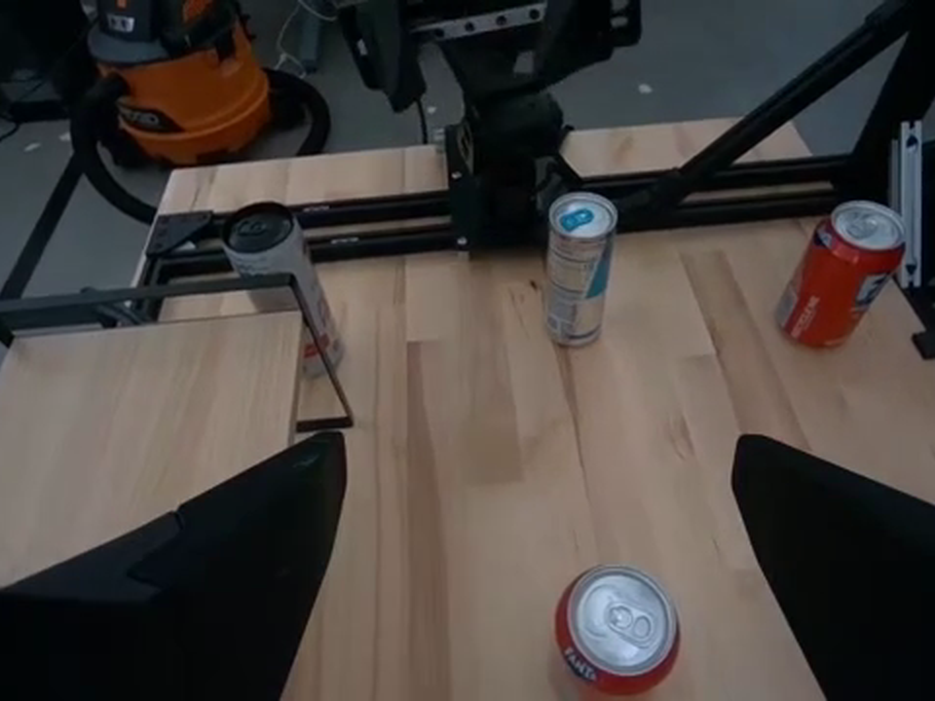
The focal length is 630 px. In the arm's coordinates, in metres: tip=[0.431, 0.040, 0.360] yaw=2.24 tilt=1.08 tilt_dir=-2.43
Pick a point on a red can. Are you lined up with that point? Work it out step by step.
Red can: pixel (616, 624)
Going straight down, the gripper lands: below the image
Gap right in the image ≈ 0.035 m
Gap up in the image ≈ 0.053 m
Image right, in the arm's axes = (cos(yaw), sin(yaw)) = (cos(2.24), sin(2.24)) = (-0.620, 0.784)
Image up, in the arm's axes = (-sin(yaw), cos(yaw)) = (-0.784, -0.620)
Move = gap right · image right + gap up · image up = 0.035 · (-0.620, 0.784) + 0.053 · (-0.784, -0.620) = (-0.063, -0.005) m
Target = tip + move = (0.431, 0.040) + (-0.063, -0.005) = (0.368, 0.035) m
Length of the move = √((-0.063)² + (-0.005)²) = 0.063 m
Lined up (within 0.02 m)? 0.063 ≥ 0.02, so no
